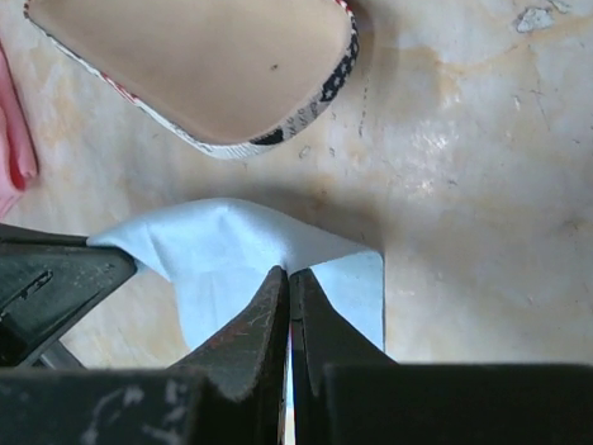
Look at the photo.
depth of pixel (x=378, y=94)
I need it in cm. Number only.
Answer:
14.9
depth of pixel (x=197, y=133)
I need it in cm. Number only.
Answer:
13.6
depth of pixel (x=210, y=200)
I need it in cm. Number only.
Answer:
18.3
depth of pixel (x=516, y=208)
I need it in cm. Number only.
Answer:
12.8
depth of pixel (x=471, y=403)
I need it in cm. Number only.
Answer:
3.3
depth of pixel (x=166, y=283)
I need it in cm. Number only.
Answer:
27.6
